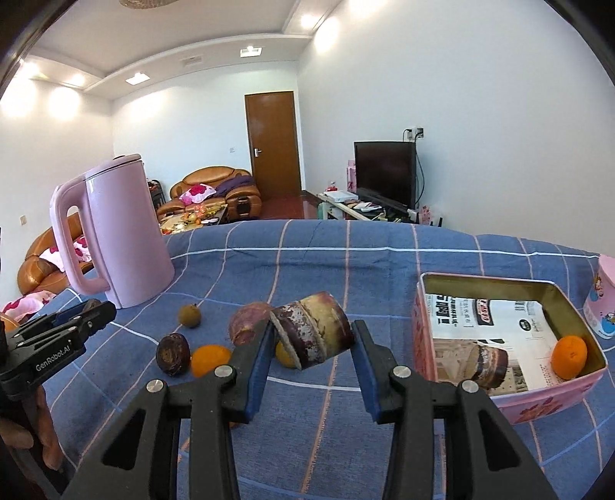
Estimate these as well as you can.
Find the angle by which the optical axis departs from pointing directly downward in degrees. 65°
